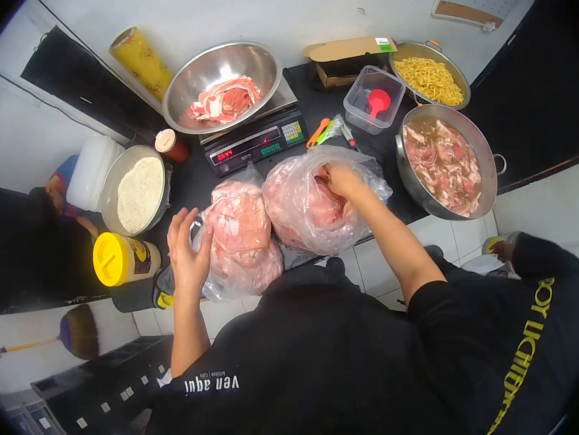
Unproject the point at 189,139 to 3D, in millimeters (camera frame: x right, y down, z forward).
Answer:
(-387, -303, 760)

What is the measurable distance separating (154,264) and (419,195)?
90.5 cm

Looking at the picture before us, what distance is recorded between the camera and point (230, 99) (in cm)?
59.8

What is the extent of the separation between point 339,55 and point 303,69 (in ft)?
0.76

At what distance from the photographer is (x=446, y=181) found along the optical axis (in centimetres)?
57.2

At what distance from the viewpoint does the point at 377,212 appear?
41.2cm

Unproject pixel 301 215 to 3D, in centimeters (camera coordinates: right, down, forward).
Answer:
(2.5, -0.3, 44.0)

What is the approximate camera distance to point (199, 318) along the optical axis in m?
0.34

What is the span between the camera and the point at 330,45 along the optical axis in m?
0.56

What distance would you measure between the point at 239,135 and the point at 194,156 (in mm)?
222

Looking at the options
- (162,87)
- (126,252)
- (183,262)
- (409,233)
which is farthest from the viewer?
(162,87)

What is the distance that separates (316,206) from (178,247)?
0.32 metres

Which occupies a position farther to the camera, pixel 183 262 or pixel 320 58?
pixel 320 58

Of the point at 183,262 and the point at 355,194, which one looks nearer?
the point at 183,262

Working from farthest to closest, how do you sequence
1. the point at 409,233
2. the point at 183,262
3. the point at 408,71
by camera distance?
1. the point at 408,71
2. the point at 409,233
3. the point at 183,262

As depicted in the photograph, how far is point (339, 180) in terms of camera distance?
0.48m

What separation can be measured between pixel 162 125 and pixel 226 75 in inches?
11.22

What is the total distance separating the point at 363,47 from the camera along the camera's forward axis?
55.6 cm

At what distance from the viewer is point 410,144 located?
0.59m

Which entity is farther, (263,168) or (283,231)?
(263,168)

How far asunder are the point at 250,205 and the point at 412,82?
790 mm

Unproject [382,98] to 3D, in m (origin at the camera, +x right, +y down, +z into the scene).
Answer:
(0.350, -0.450, 0.698)

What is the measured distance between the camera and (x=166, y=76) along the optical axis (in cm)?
55.8
